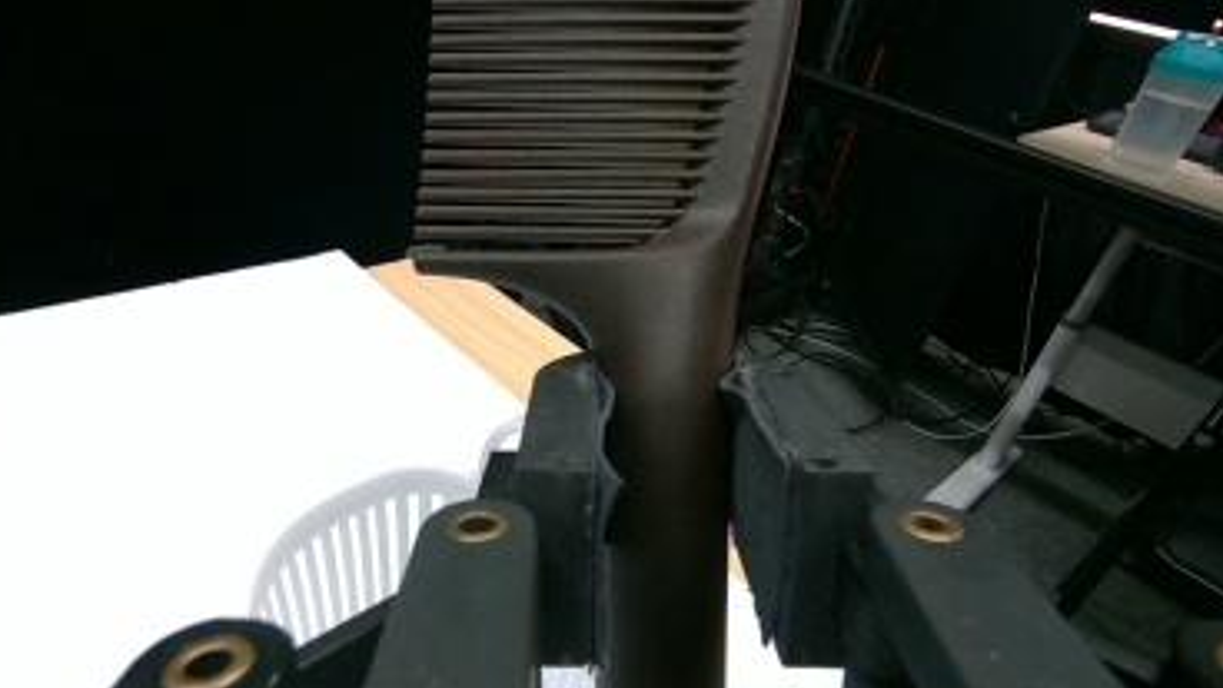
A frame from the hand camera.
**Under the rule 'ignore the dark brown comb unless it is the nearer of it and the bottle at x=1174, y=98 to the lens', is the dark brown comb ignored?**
no

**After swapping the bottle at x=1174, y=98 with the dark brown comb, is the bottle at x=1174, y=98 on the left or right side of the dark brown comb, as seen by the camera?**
left

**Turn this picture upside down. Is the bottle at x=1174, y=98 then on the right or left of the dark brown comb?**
left

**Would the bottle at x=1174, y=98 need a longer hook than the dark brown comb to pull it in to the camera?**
yes

